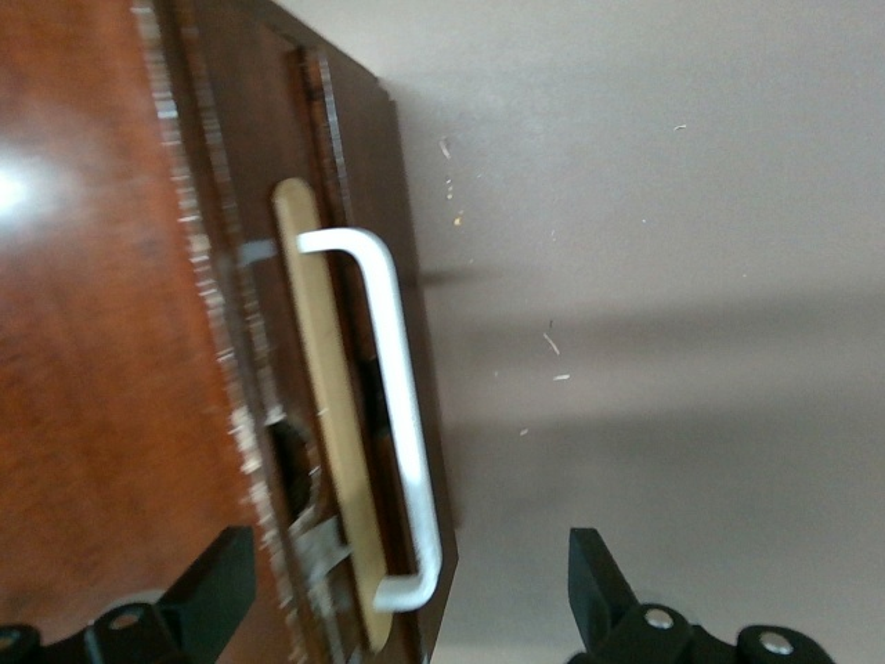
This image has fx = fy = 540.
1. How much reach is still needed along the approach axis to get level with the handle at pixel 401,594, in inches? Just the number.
2.1
